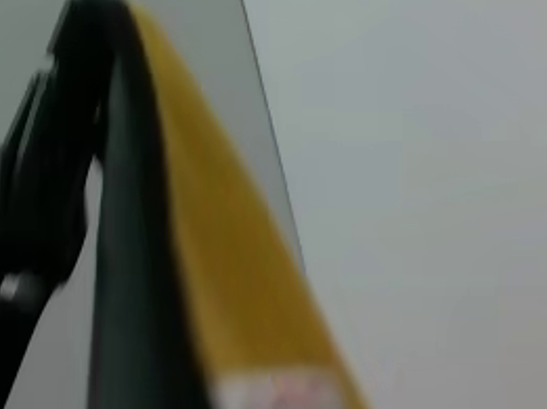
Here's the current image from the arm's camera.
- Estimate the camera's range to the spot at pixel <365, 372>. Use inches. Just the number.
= 39
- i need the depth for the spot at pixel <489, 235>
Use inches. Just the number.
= 35
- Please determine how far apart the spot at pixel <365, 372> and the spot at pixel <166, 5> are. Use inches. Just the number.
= 13
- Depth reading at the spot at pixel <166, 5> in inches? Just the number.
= 40
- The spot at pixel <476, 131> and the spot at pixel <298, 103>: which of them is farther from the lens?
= spot at pixel <298, 103>
